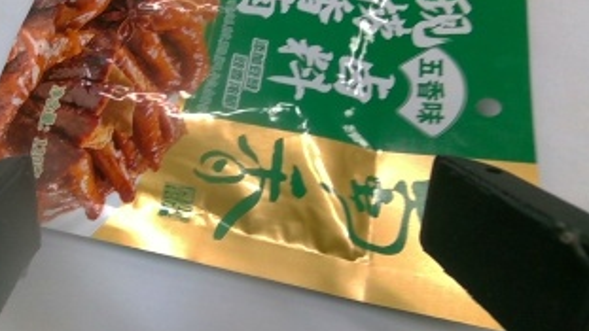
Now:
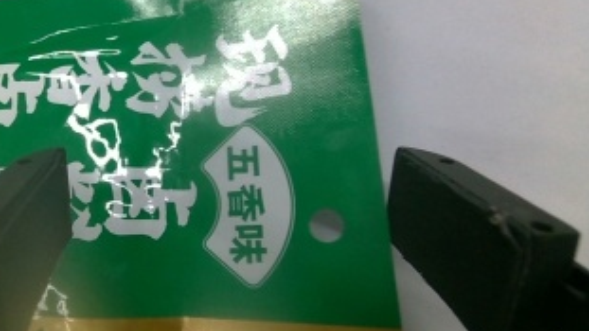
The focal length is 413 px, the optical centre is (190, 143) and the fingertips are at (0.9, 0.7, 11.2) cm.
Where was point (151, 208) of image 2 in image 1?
[362, 85]
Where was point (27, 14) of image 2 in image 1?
out of view
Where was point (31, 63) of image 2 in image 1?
out of view
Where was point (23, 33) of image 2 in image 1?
out of view
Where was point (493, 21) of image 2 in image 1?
out of view
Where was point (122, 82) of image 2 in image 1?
[350, 7]
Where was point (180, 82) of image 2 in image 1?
[388, 17]
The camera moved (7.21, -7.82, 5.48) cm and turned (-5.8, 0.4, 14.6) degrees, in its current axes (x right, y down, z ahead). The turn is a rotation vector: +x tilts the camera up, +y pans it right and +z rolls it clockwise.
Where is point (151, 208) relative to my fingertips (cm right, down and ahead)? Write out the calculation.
Match in image 1: (362, 85)
Lens distortion: small
Corrected for the turn = (362, 85) rotated by (5.8, -0.4, -14.6) degrees = (337, 0)
Shift in y = 0 - 208 = -208 px
Pixels from centre = 0 - 143 = -143 px
Depth = (focal length * move down - pixels from centre * move ahead) / shift = (413 * (-7.82) - (-143) * 5.48) / (-208) = (-3229.66 - (-783.64)) / (-208) = -2446.02 / (-208) = 11.8 cm
Right of the camera = (x - centre x) * depth / focal length = (151 - 190) * 11.8 / 413 = -1.1 cm
Down from the camera = (y - centre y) * depth / focal length = (208 - 143) * 11.8 / 413 = 1.9 cm
Offset = (right, down, depth) - fingertips = (-1.1, 1.9, 11.8) - (0.9, 0.7, 11.2) = (-2.0, 1.2, 0.6) cm
Between the fingers? maybe
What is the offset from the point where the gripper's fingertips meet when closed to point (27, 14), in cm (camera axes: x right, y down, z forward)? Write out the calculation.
Match in image 1: out of view, so can't triangulate
Estimated depth: about 13.9 cm
Right of the camera = (x - centre x) * depth / focal length = (27 - 190) * 13.9 / 413 = -5.5 cm
Down from the camera = (y - centre y) * depth / focal length = (14 - 143) * 13.9 / 413 = -4.3 cm
Offset = (right, down, depth) - fingertips = (-5.5, -4.3, 13.9) - (0.9, 0.7, 11.2) = (-6.4, -5.0, 2.7) cm
Between the fingers? no
